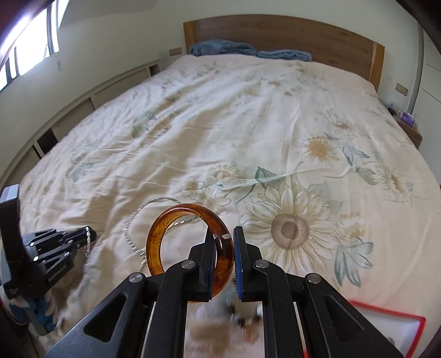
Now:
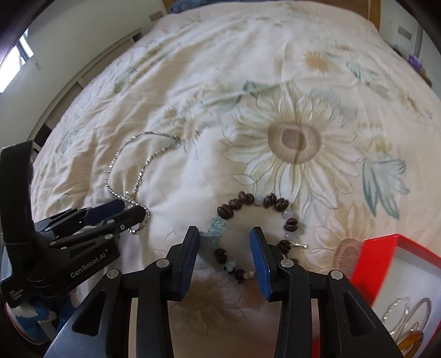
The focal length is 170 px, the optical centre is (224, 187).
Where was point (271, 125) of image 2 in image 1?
[275, 218]
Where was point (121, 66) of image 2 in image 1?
[138, 102]
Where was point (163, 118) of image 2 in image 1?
[185, 189]
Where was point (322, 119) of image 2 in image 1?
[313, 214]
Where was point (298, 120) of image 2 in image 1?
[295, 213]
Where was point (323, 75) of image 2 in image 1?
[321, 165]
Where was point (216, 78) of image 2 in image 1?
[233, 159]
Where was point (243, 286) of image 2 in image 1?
[244, 328]
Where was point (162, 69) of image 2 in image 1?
[183, 132]
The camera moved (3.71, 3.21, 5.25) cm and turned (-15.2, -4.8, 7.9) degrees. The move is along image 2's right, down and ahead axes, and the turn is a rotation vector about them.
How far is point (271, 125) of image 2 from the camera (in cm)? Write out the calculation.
Same point in image 1: (275, 218)
Lens distortion: too large to triangulate
Depth by eye ≈ 15.0 cm
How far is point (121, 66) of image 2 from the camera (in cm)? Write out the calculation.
Same point in image 1: (138, 102)
Lens distortion: too large to triangulate
Depth by eye ≈ 45.3 cm
